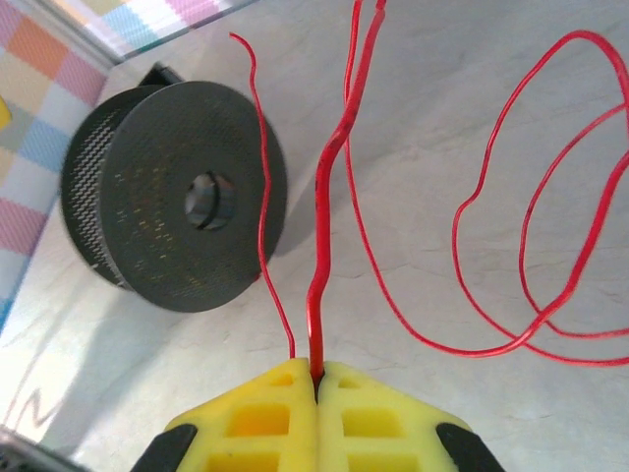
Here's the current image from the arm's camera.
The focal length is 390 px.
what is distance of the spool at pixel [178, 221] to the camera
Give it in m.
0.31
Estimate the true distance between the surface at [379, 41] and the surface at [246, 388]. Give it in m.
0.47
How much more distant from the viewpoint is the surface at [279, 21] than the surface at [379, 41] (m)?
0.13
